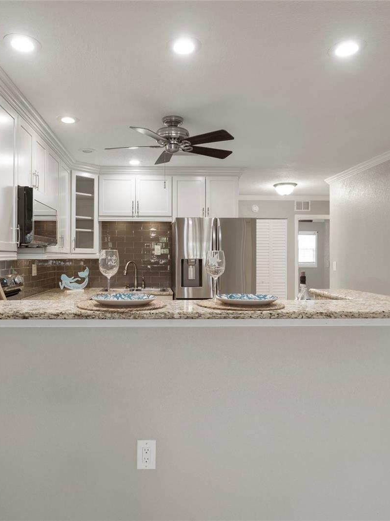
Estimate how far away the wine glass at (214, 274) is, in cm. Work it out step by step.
Edges: (214, 250), (214, 298)
True size: about 21.3 cm
Size in the image = 298 - 250 = 48 px
Focal length: about 370 px
Distance = focal length * true size / size in the image = 370 * 21.3 / 48 = 164.2 cm
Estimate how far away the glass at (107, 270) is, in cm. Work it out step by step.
Edges: (109, 249), (109, 291)
True size: about 18.8 cm
Size in the image = 291 - 249 = 42 px
Distance = focal length * true size / size in the image = 370 * 18.8 / 42 = 165.6 cm
